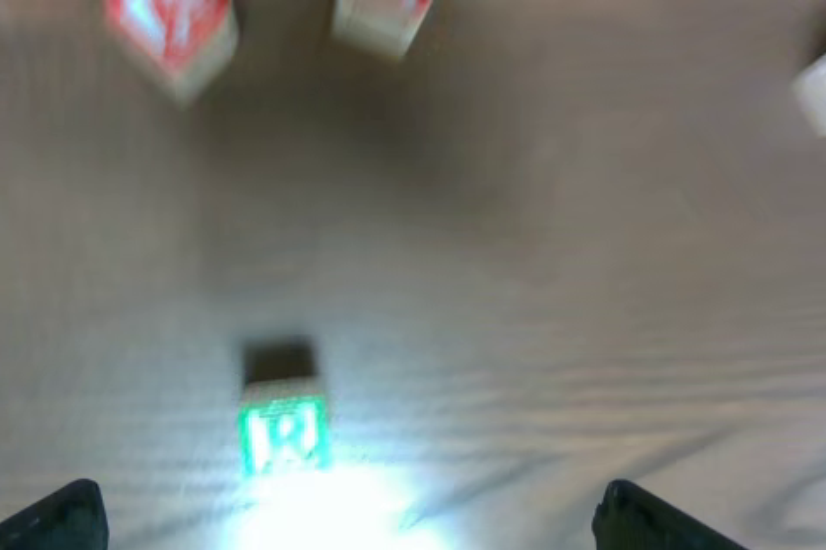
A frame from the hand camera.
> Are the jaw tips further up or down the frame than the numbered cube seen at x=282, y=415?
down
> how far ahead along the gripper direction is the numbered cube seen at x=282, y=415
about 8.7 centimetres
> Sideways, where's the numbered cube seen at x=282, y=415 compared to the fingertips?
2.1 centimetres left
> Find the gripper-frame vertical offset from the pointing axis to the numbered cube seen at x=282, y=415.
4.3 centimetres down
